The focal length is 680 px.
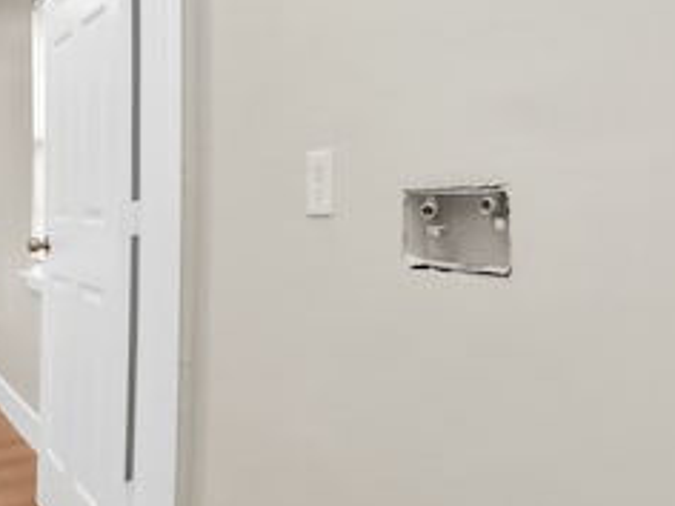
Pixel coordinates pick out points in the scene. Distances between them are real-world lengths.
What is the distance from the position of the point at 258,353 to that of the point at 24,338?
7.73ft

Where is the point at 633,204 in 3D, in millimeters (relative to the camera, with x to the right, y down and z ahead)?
(347, -64, 826)

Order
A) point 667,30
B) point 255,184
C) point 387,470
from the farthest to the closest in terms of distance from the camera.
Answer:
point 255,184 > point 387,470 > point 667,30

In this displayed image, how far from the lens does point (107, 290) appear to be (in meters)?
1.86

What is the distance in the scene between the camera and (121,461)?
1838 mm

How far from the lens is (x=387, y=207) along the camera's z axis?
118 centimetres

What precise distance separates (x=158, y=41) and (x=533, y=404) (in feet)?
4.11

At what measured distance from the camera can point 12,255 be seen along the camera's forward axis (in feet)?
12.0

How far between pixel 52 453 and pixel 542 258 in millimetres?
1960

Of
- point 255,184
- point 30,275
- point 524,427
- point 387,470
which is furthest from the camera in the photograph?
point 30,275

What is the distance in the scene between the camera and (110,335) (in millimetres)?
1862

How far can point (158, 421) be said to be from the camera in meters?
1.76

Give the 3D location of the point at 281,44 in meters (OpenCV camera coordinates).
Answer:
(-0.12, -0.45, 1.41)

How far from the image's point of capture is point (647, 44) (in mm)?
792

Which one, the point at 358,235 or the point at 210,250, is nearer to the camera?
the point at 358,235

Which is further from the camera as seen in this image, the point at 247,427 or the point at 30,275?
the point at 30,275

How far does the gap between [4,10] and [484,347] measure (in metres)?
3.92

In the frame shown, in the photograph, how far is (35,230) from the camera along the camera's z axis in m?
3.38

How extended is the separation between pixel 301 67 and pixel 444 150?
0.44 m

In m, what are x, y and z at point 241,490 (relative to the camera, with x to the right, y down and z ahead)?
(-0.23, 0.53, 1.60)

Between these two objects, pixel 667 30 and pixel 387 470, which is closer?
pixel 667 30

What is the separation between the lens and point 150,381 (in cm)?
174

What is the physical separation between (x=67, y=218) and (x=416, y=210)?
1.43 metres
